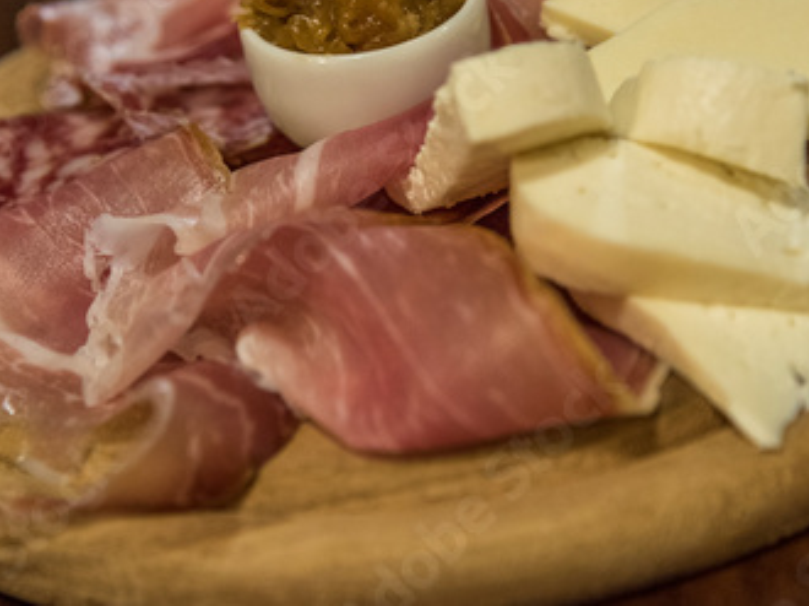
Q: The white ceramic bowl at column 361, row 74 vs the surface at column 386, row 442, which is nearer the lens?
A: The surface at column 386, row 442
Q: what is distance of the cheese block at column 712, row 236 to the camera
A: Around 36.4 cm
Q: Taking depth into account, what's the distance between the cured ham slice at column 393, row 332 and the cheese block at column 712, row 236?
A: Around 7.2 cm
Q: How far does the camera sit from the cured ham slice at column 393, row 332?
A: Around 37.3 cm
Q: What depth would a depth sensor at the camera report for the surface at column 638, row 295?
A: Around 36.9 cm
